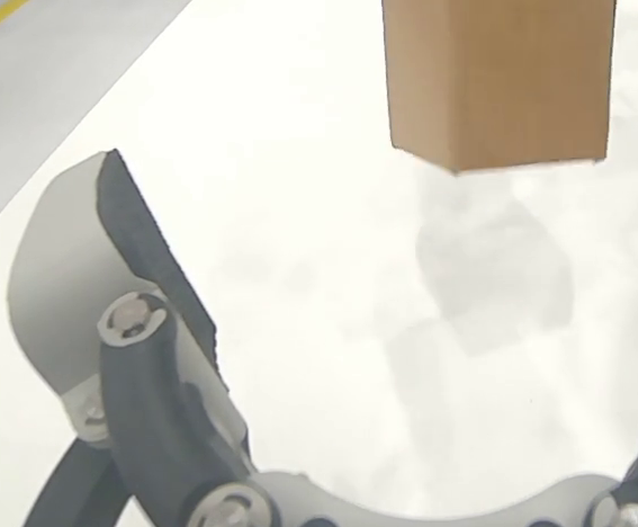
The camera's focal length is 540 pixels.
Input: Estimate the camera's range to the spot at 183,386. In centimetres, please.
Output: 8cm
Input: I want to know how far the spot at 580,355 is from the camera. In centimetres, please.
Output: 32cm
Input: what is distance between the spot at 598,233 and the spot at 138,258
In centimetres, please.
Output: 36cm
